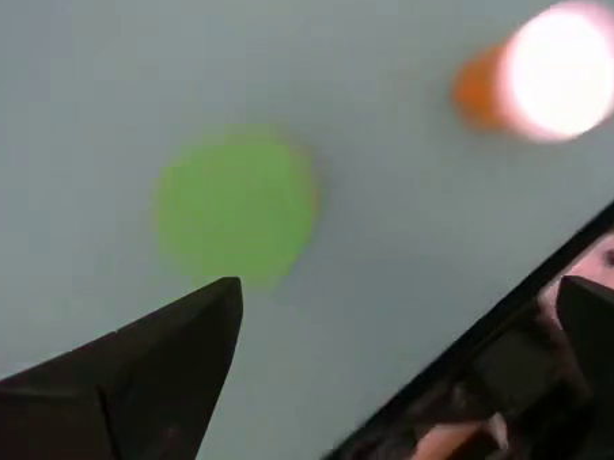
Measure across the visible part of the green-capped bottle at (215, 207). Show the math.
True span ≈ 7.8 cm
Opposite edges: (154, 207), (318, 207)
Span in the image = 318 − 154 = 164 px
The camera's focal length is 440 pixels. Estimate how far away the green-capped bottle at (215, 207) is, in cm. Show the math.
Distance from the camera = focal length × true span ÷ span in the image = 440 × 7.8 ÷ 164 = 20.9 cm
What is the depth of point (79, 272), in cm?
21.1
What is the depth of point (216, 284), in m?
0.10
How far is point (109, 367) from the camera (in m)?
0.06
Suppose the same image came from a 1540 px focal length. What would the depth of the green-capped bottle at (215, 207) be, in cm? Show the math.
Distance from the camera = focal length × true span ÷ span in the image = 1540 × 7.8 ÷ 164 = 73.2 cm
